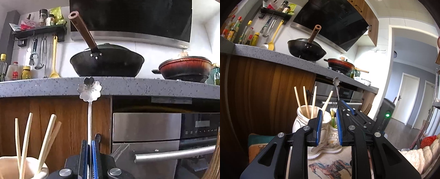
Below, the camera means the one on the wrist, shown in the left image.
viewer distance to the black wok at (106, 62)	56.5 cm
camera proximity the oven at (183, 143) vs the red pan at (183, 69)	the oven
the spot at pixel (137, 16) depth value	88.3 cm
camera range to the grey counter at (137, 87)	33.7 cm
